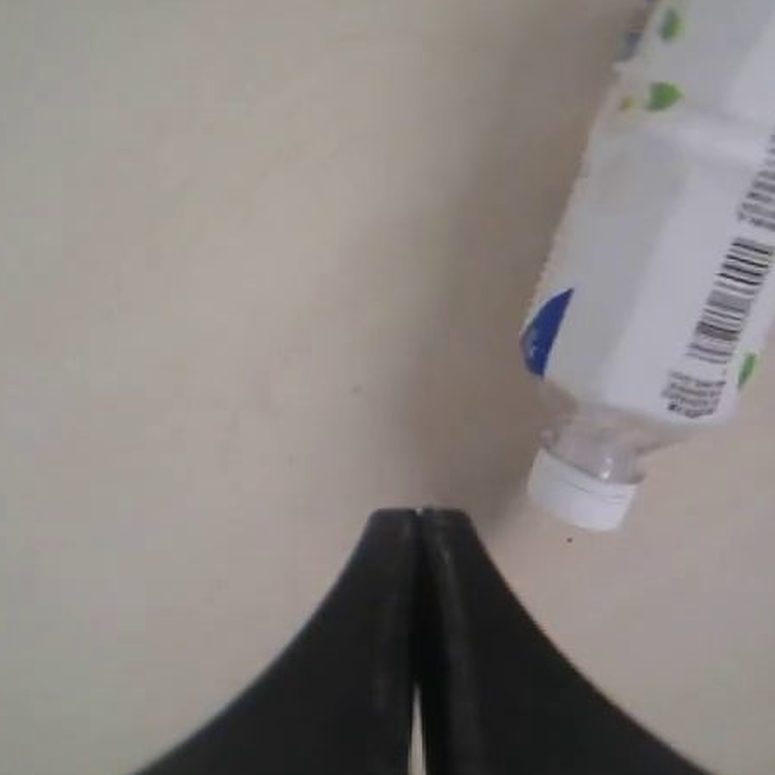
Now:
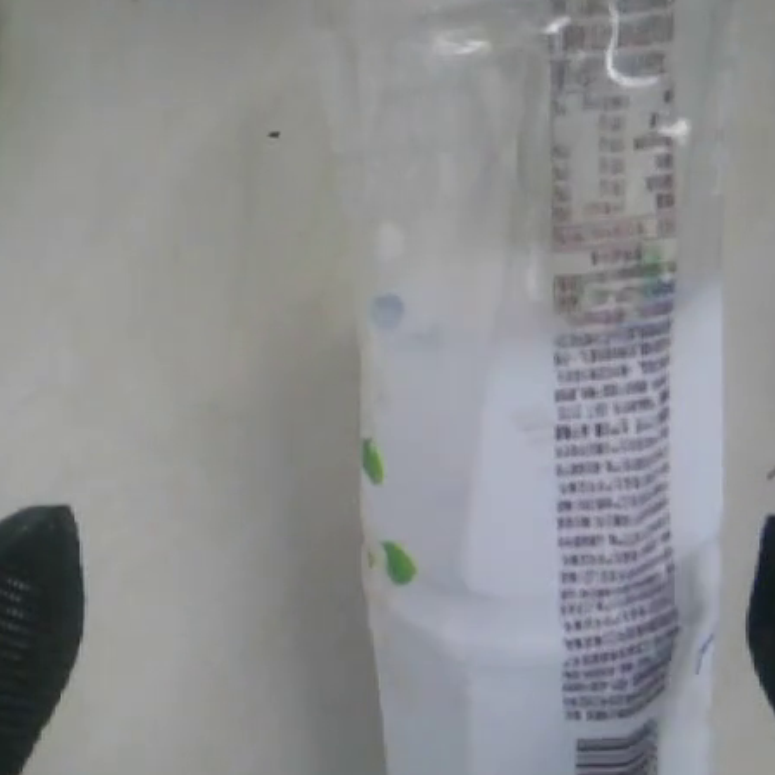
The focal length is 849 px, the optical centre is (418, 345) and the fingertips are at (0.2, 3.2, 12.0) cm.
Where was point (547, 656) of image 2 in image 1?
[750, 165]
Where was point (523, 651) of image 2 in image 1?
[737, 159]
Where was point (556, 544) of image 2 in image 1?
out of view
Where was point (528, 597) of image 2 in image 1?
[756, 123]
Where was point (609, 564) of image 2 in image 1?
out of view
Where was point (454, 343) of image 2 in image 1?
out of view
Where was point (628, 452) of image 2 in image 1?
out of view
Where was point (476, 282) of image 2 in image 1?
out of view
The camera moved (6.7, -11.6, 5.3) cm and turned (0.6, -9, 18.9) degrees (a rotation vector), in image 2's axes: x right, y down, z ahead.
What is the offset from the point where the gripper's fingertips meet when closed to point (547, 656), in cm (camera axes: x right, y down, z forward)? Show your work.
Same point in image 1: (750, 165)
Lens distortion: small
Corrected for the turn = (750, 165) rotated by (-0.6, 9, -18.9) degrees = (828, 34)
Shift in y = 34 − 656 = -622 px
Pixels from centre = 34 − 345 = -311 px
Depth = (focal length × move down − pixels from centre × move ahead) / shift = (849 × (-11.6) − (-311) × 5.3) / (-622) = (-9848.4 − (-1648.3)) / (-622) = -8200.1 / (-622) = 13.2 cm
Right of the camera = (x − centre x) × depth / focal length = (547 − 418) × 13.2 / 849 = 2.0 cm
Down from the camera = (y − centre y) × depth / focal length = (656 − 345) × 13.2 / 849 = 4.8 cm
Offset = (right, down, depth) − fingertips = (2.0, 4.8, 13.2) − (0.2, 3.2, 12.0) = (1.8, 1.6, 1.2) cm
Would the fingertips close on that exact spot? no
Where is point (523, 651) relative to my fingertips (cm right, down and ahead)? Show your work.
Same point in image 1: (737, 159)
Lens distortion: small
Corrected for the turn = (737, 159) rotated by (-0.6, 9, -18.9) degrees = (812, 34)
Shift in y = 34 − 651 = -617 px
Pixels from centre = 34 − 345 = -311 px
Depth = (focal length × move down − pixels from centre × move ahead) / shift = (849 × (-11.6) − (-311) × 5.3) / (-617) = (-9848.4 − (-1648.3)) / (-617) = -8200.1 / (-617) = 13.3 cm
Right of the camera = (x − centre x) × depth / focal length = (523 − 418) × 13.3 / 849 = 1.6 cm
Down from the camera = (y − centre y) × depth / focal length = (651 − 345) × 13.3 / 849 = 4.8 cm
Offset = (right, down, depth) − fingertips = (1.6, 4.8, 13.3) − (0.2, 3.2, 12.0) = (1.4, 1.6, 1.3) cm
Would the fingertips close on that exact spot? no
